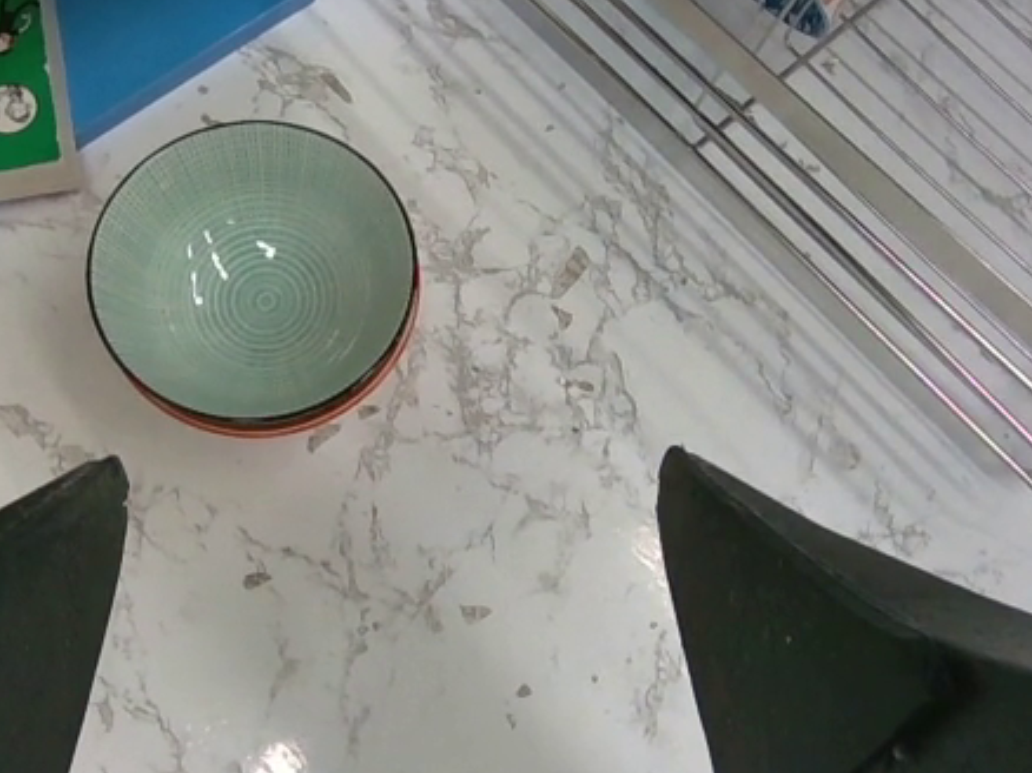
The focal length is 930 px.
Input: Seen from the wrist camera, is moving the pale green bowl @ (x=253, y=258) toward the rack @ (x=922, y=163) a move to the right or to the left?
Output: right
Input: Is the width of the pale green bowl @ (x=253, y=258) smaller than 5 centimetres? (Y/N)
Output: N
